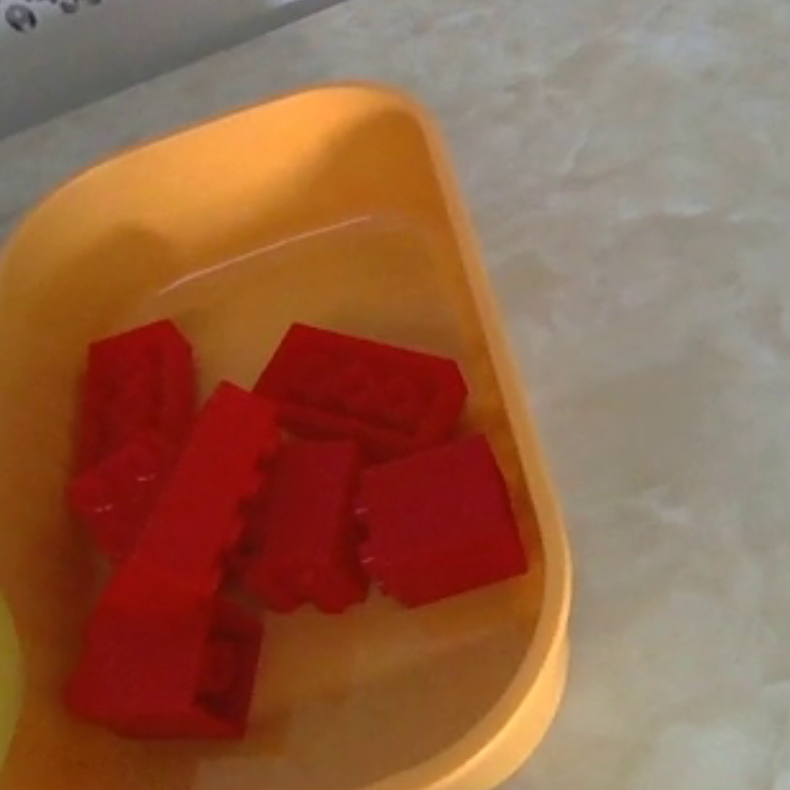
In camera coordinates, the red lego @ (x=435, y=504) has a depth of 28.4 cm.
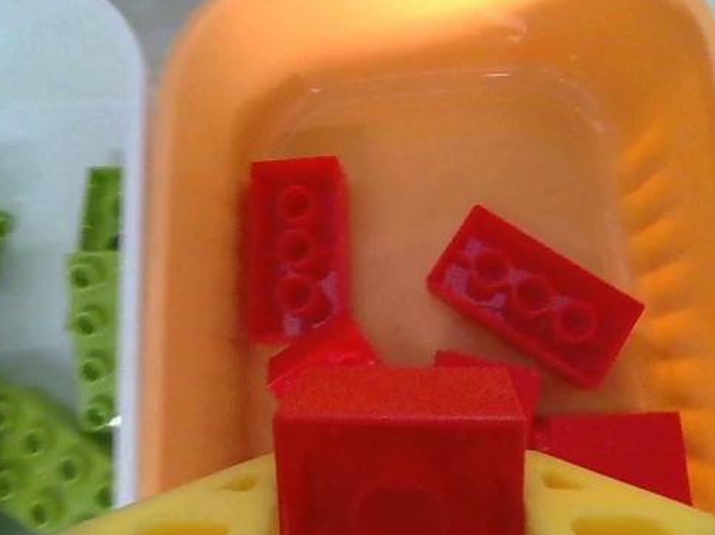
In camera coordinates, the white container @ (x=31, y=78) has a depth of 22.5 cm.
